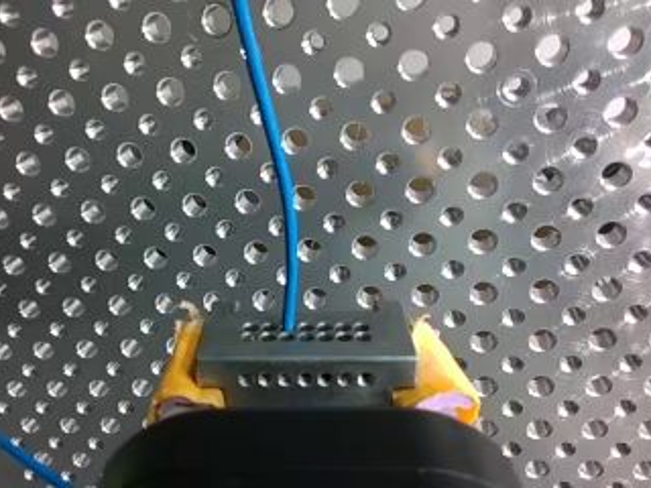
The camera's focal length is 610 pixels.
Measured point to point, the connector at pixel (306,352) and the surface at (552,37) are 129 mm apart.
The offset in depth of the surface at (552,37) relative to the connector at pixel (306,352) is 73 mm.
The camera sees the surface at (493,226) at a depth of 211 mm.
In this image, the depth of the surface at (13,409) is roughly 272 mm.
Along the camera's viewing axis, the surface at (558,21) is 185 mm out.
The distance between the lens and the surface at (23,415) is 273 mm.
